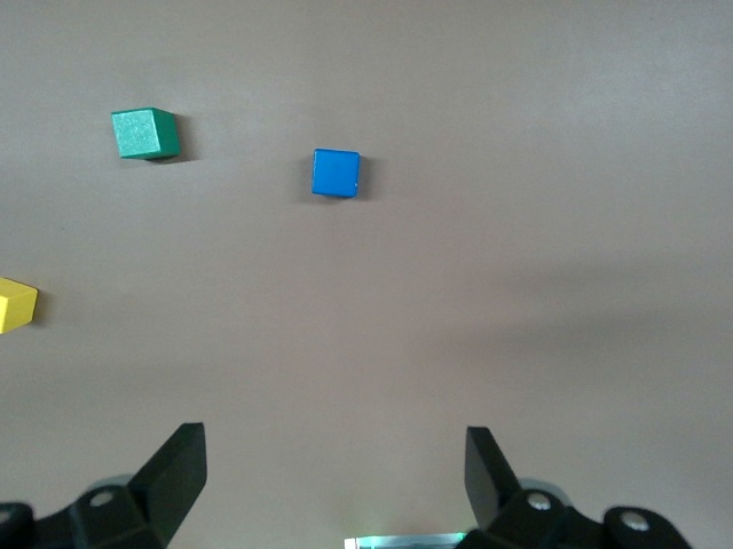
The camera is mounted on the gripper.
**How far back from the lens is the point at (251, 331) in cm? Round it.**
59 cm

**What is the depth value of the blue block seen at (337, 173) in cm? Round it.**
49 cm

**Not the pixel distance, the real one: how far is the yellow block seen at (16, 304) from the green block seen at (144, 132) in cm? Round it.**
28 cm

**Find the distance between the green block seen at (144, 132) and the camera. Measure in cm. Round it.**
49 cm

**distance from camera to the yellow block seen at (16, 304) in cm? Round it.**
54 cm

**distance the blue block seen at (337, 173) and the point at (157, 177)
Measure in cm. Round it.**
23 cm

